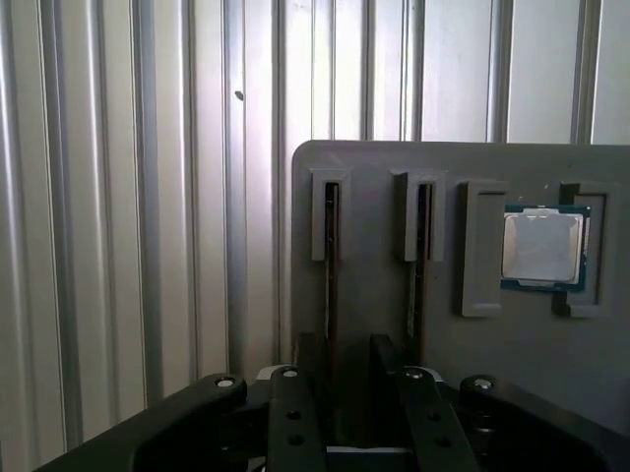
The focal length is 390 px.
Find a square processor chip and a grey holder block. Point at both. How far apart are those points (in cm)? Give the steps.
Square processor chip: pixel (545, 238), depth ≈ 16.3 cm
Grey holder block: pixel (484, 194), depth ≈ 16.3 cm
Gap across the image ≈ 3.2 cm
Depth gap = 16.3 - 16.3 = 0.0 cm
Total distance = √(gap across the image² + depth gap²) = √(3.2² + 0.0²) = 3.2 cm
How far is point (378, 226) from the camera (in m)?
0.168
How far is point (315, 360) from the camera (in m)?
0.132
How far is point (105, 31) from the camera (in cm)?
17.0
